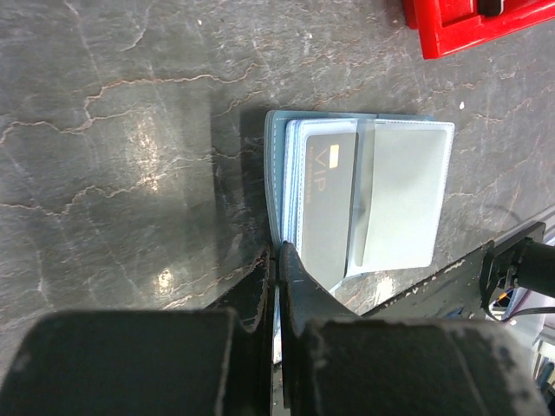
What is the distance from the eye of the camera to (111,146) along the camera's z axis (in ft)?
0.396

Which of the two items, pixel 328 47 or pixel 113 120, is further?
pixel 328 47

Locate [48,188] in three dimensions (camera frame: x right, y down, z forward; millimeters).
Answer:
(-78, -7, 112)

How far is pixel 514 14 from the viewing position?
6.59 inches

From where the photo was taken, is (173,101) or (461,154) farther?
(461,154)

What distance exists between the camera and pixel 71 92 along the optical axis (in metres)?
0.110

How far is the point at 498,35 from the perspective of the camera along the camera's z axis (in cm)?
17.3

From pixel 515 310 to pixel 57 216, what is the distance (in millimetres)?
611

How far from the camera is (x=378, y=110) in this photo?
210 millimetres

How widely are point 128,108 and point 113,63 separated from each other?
0.050ft

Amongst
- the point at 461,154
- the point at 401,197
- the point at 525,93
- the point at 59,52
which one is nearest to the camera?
the point at 59,52

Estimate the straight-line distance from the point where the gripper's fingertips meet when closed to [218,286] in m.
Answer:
0.038

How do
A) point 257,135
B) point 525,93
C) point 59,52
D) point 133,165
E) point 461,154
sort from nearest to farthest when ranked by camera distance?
point 59,52 < point 133,165 < point 257,135 < point 461,154 < point 525,93

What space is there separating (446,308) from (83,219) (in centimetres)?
34.9

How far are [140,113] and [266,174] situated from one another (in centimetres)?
5.3

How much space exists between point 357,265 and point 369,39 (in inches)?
5.16

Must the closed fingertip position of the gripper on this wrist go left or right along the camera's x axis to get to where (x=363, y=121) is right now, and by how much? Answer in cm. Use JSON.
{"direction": "right", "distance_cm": 4.5}

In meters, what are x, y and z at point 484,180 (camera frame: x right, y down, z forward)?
(0.205, -0.029, 0.343)

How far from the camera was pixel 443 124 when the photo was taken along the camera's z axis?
198 millimetres

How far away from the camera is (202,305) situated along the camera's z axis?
16.1 centimetres

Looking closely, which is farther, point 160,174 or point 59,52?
point 160,174

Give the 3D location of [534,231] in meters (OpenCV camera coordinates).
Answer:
(0.360, 0.033, 0.480)

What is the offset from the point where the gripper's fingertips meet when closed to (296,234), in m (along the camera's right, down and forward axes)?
(0.008, -0.008, 0.002)

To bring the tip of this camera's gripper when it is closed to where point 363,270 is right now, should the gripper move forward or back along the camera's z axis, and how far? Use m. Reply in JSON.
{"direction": "forward", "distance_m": 0.059}

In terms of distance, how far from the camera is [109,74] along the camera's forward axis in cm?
11.5

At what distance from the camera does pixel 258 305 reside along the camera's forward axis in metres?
0.083
